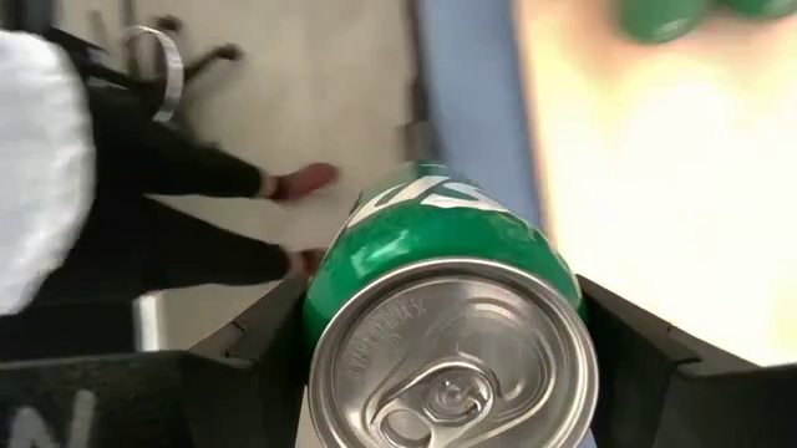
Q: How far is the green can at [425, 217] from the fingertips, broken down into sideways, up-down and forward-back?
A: left by 1 cm, up by 3 cm, back by 3 cm
